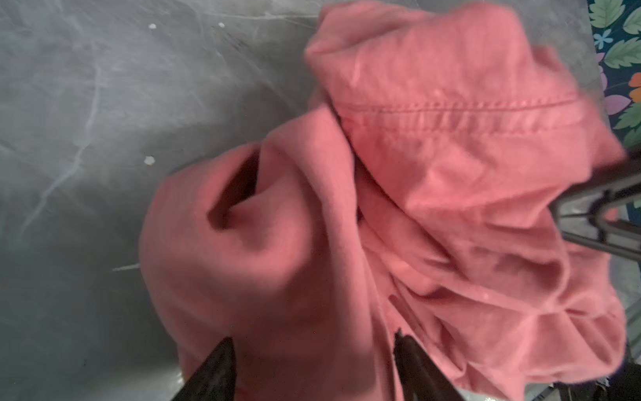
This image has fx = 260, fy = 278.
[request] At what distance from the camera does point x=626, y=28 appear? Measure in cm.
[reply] 52.3 centimetres
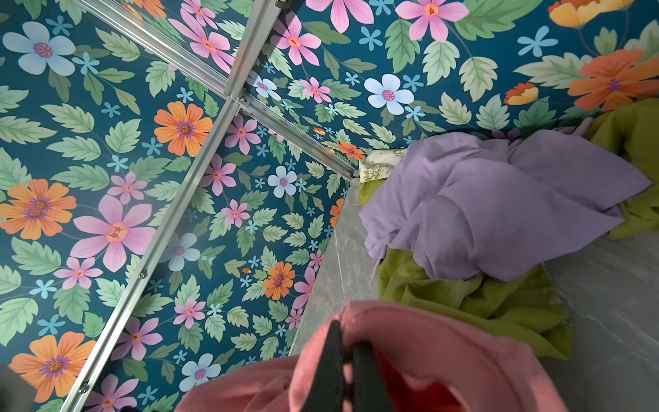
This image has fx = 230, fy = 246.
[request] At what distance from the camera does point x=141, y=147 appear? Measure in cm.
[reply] 51.1 centimetres
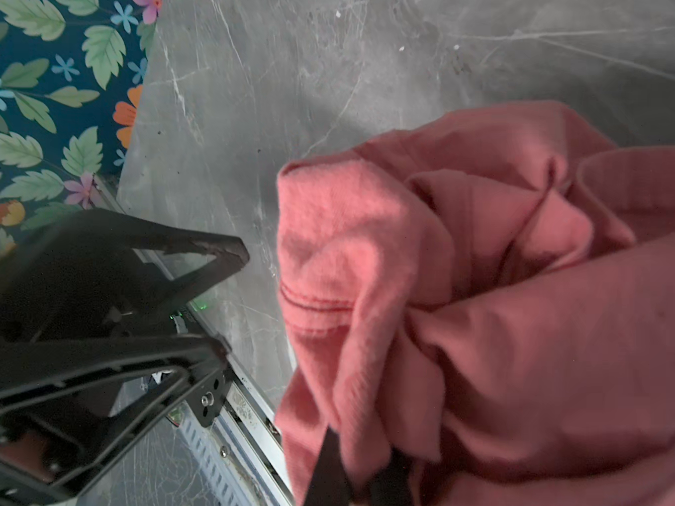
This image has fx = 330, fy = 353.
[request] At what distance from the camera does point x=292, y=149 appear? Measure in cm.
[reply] 29.2 centimetres
